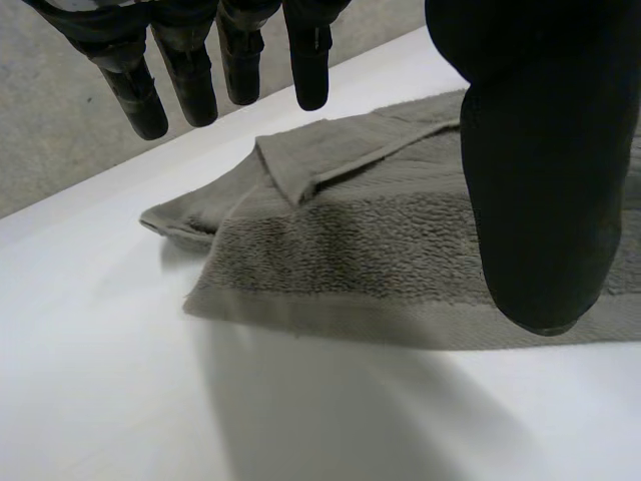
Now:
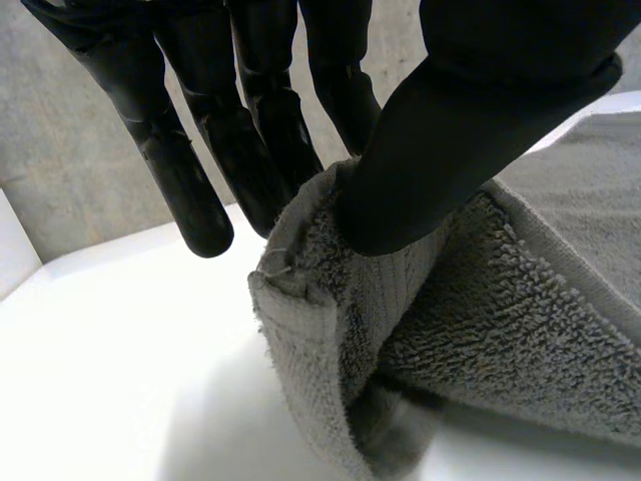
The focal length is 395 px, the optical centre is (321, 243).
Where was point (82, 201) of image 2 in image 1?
out of view
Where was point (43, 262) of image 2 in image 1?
out of view
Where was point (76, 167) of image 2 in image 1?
out of view
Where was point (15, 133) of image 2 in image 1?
out of view
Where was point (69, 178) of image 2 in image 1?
out of view
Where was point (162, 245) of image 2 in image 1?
[24, 235]
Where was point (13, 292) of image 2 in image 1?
out of view
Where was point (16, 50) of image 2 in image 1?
out of view
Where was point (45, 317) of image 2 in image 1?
out of view
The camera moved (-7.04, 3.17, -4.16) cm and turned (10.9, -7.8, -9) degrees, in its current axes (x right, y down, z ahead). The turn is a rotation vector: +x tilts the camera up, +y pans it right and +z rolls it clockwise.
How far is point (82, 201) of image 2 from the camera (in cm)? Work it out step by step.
Same point in image 1: out of view, so can't triangulate
Depth by eye ≈ 65.2 cm
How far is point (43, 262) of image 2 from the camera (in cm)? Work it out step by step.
Same point in image 1: out of view, so can't triangulate
Depth by eye ≈ 64.8 cm
